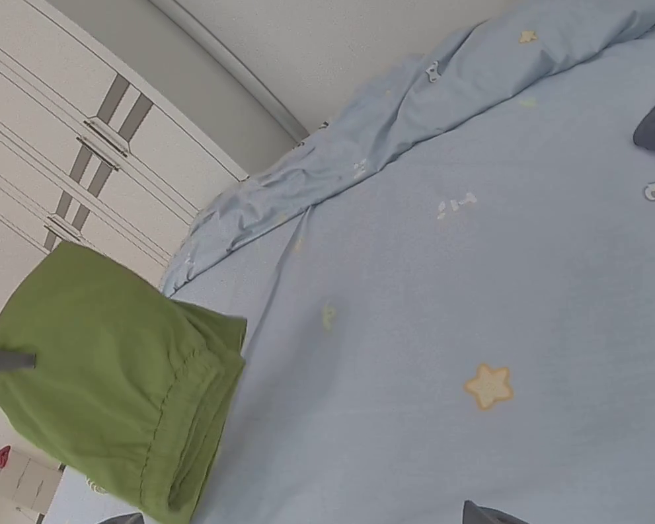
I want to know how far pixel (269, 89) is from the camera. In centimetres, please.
Close to 163cm.

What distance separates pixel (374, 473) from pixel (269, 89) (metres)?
Looks like 1.74m.

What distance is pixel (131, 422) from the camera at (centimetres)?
27cm, roughly.

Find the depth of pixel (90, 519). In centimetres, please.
Maybe 45cm.

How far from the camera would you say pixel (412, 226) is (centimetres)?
Approximately 44cm.

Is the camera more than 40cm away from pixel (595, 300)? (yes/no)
no

